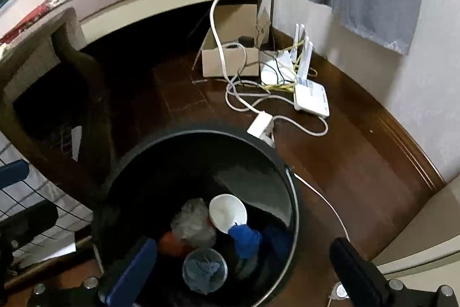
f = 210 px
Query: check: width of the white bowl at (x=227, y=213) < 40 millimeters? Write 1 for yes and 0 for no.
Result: 0
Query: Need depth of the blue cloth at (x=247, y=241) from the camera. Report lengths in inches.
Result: 14.0 inches.
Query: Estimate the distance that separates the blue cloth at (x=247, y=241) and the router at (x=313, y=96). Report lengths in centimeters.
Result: 47.3 centimeters.
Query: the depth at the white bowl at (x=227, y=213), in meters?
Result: 0.373 meters.
